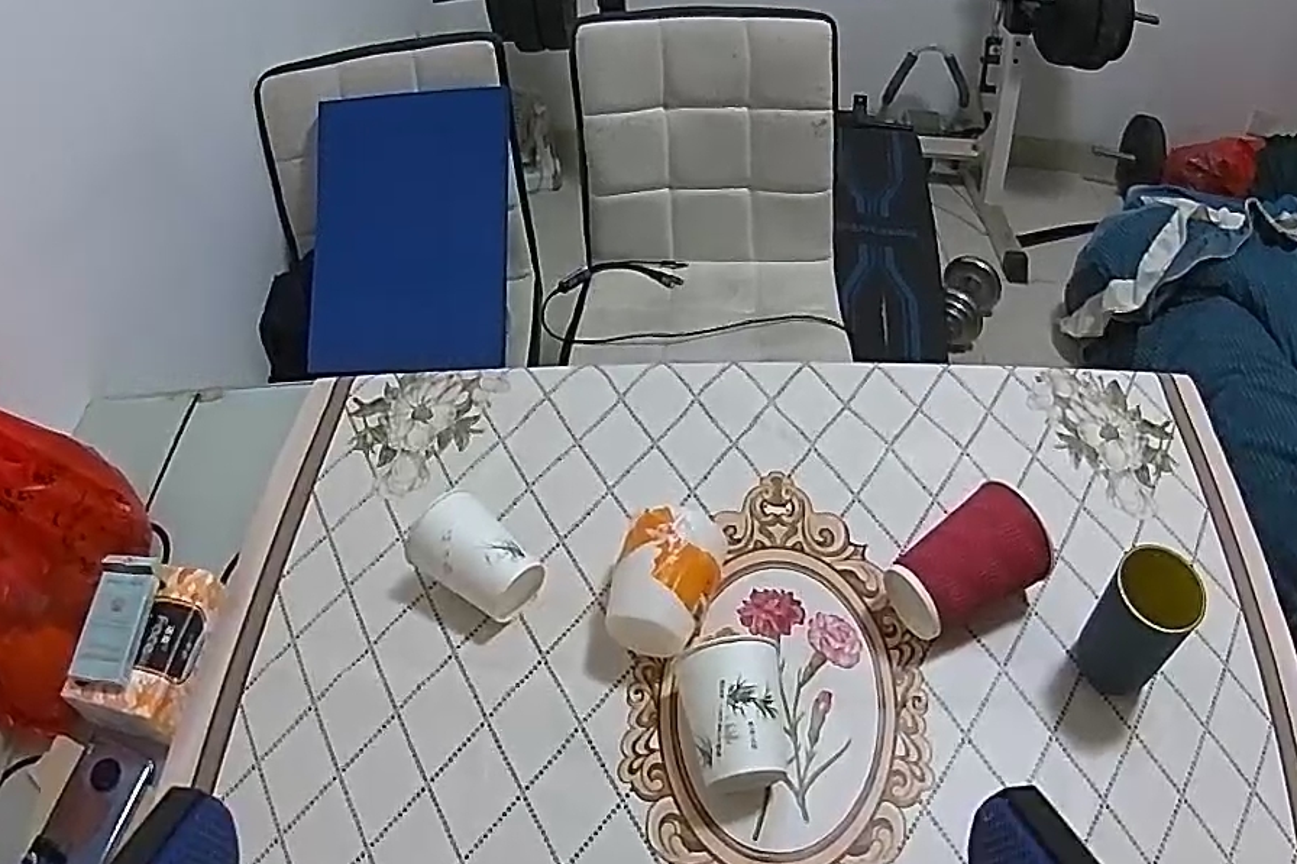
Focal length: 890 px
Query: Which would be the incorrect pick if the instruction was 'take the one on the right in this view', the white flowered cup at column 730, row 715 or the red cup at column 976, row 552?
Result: the white flowered cup
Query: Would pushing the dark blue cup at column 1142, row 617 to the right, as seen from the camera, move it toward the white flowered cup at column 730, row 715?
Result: no
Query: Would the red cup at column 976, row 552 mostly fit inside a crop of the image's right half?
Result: yes
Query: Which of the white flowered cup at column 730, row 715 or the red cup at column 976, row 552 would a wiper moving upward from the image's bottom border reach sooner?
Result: the white flowered cup
